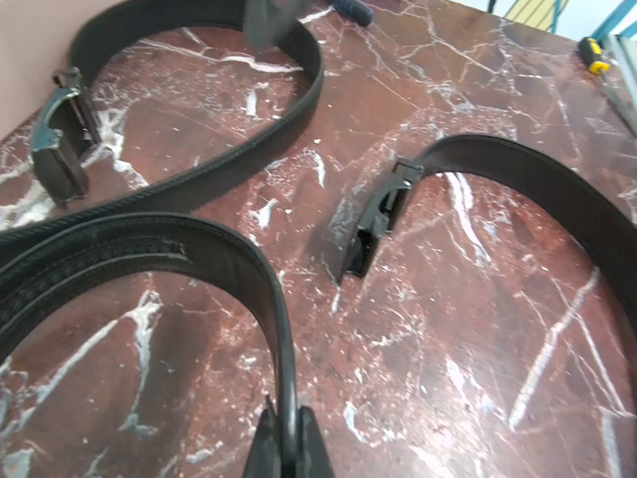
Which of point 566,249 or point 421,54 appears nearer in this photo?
point 566,249

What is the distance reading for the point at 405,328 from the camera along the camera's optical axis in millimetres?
207

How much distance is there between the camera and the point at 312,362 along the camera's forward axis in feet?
0.607

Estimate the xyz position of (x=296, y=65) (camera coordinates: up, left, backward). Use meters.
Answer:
(0.162, 0.023, -0.337)

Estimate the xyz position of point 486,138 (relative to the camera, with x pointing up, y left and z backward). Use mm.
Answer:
(75, -131, -284)

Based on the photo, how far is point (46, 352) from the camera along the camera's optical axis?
158 millimetres

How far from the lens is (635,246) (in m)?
0.245

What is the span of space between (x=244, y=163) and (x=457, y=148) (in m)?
0.170

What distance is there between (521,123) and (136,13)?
1.245ft

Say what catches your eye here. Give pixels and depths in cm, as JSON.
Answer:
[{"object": "belt", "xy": [135, 238], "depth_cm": 15.9}]

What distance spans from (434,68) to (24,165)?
386 millimetres

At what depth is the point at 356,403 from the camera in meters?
0.179

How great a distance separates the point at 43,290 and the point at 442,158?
272mm

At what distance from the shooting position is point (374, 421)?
0.578ft

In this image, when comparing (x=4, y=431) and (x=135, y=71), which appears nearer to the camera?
(x=4, y=431)

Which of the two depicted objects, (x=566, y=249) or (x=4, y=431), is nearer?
(x=4, y=431)

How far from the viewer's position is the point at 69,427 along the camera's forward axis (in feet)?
0.477

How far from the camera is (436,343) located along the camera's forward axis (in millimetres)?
206
